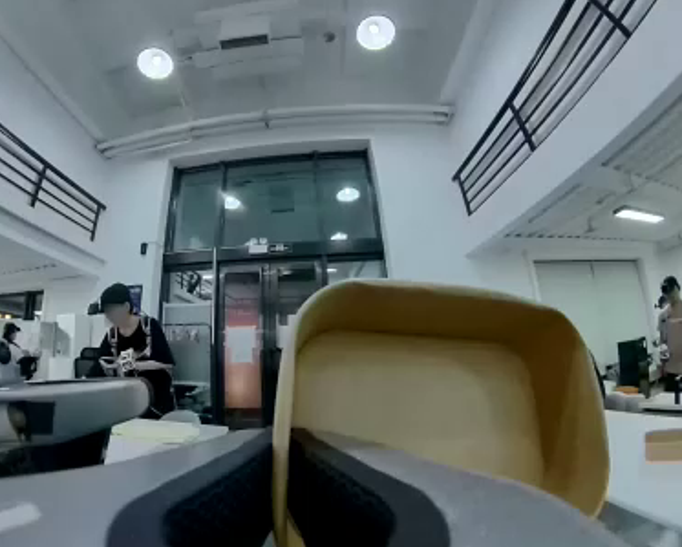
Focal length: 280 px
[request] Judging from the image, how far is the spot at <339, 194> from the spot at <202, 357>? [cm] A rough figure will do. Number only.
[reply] 322
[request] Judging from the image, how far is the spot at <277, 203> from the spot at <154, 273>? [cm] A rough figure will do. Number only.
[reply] 219
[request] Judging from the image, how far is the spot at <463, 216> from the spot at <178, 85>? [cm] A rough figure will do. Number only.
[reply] 470
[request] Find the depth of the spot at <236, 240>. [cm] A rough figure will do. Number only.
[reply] 406
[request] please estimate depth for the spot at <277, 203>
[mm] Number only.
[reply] 4280
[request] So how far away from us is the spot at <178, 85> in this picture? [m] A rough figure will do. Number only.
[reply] 3.33
